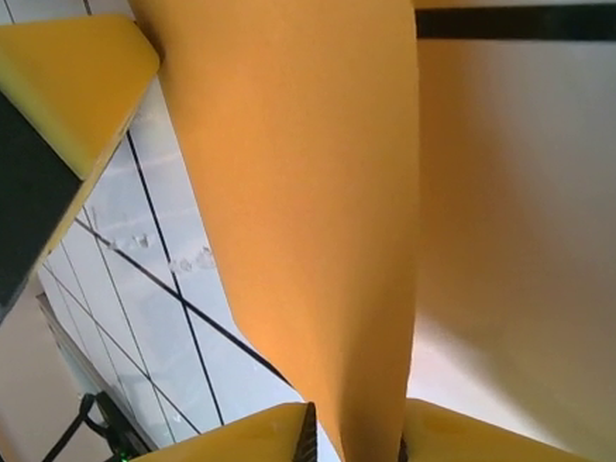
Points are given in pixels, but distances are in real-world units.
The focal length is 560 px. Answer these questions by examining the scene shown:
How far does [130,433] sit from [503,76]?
1.616 feet

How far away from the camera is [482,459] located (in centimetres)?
6.9

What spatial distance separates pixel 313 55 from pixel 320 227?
0.107ft

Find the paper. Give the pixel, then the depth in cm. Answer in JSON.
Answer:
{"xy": [298, 133], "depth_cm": 10.0}

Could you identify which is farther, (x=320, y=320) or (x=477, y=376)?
(x=320, y=320)

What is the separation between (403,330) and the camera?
0.267 feet

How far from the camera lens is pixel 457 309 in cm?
9.4

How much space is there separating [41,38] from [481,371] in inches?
4.22

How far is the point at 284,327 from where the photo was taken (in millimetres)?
140

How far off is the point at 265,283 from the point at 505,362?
0.219 ft

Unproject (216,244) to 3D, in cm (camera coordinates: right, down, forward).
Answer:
(-2.6, 0.4, 15.9)

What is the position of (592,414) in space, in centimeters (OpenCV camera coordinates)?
(4.2, 2.7, 8.0)

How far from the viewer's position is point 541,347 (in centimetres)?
8.2

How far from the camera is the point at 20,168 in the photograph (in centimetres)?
11.4

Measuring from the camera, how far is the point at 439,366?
105 mm

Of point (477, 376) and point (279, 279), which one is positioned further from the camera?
point (279, 279)

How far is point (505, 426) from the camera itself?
0.096 meters

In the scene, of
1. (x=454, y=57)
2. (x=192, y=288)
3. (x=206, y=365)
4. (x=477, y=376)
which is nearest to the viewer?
(x=454, y=57)
